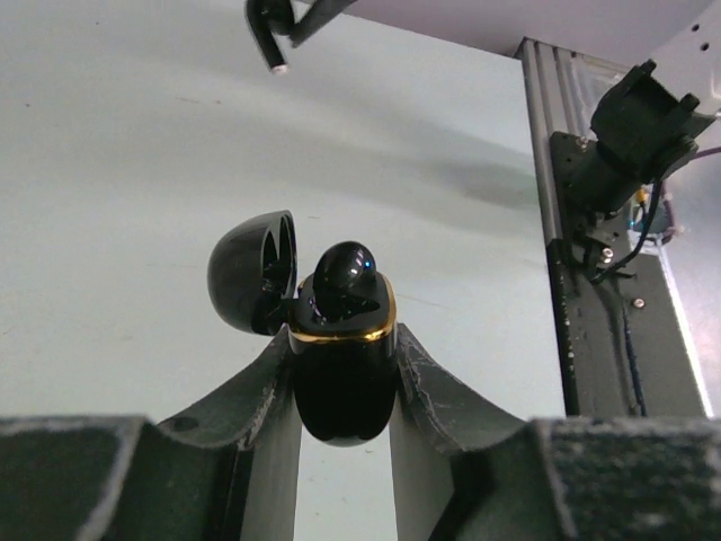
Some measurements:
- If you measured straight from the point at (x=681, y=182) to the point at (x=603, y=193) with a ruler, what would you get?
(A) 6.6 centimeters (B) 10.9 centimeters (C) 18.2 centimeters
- C
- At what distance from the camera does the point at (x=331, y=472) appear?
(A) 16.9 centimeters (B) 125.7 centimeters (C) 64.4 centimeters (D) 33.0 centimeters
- D
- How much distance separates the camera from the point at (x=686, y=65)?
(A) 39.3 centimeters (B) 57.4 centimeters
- A
